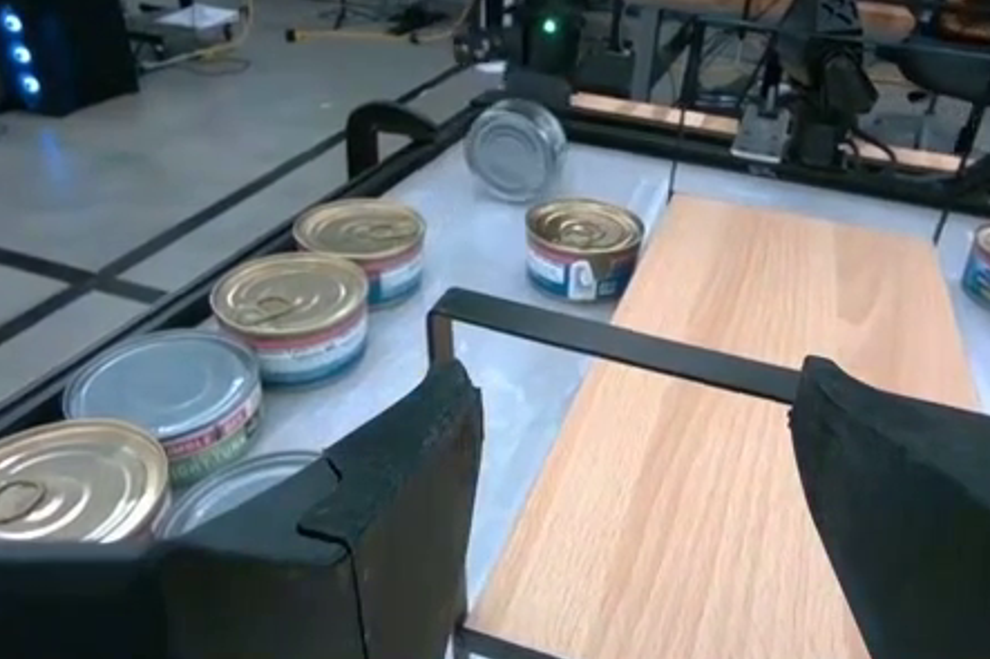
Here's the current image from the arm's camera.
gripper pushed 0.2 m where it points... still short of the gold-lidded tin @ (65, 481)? no
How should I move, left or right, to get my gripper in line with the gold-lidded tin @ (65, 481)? It's left for the gold-lidded tin @ (65, 481).
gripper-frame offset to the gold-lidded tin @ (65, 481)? You'd move 0.219 m left, 0.126 m down and 0.153 m forward.
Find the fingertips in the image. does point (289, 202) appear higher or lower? Point (289, 202) is higher in the image.
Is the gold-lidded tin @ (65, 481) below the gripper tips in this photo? Yes.
